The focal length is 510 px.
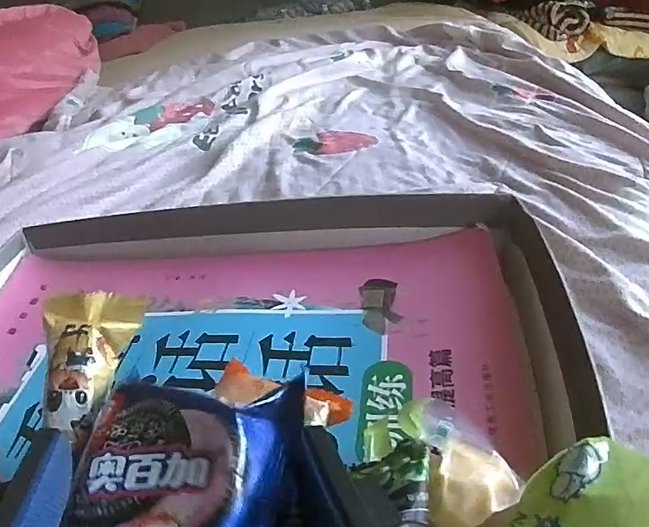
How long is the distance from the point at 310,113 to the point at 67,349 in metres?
0.425

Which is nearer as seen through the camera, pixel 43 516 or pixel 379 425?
pixel 43 516

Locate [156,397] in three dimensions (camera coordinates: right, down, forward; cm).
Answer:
(-4.4, 3.6, 12.7)

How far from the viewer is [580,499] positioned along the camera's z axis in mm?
108

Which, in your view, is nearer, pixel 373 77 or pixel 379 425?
pixel 379 425

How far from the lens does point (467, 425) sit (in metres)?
0.173

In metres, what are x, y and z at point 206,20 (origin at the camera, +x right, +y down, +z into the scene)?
(-0.415, -0.988, 1.839)

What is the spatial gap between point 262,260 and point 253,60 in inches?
20.83

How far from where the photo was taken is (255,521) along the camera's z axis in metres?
0.098

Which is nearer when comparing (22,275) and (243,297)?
(243,297)

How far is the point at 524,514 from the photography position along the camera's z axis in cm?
11.3

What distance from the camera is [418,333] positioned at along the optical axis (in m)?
0.214

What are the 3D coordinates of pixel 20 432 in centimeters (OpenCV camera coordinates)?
(-12.9, 7.4, 18.2)

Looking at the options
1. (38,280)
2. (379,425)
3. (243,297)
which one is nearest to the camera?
(379,425)

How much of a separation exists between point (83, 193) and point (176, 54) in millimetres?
1035

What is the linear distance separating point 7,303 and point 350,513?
0.266 m

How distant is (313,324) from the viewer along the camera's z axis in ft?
0.745

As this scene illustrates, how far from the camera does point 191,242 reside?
28.5 cm

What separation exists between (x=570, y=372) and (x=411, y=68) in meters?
0.571

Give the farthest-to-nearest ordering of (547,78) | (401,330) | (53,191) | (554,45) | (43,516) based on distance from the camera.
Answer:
1. (554,45)
2. (547,78)
3. (53,191)
4. (401,330)
5. (43,516)

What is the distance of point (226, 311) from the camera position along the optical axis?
0.240 m

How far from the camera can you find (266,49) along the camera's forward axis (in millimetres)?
827

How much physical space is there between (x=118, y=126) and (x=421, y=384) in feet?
1.523
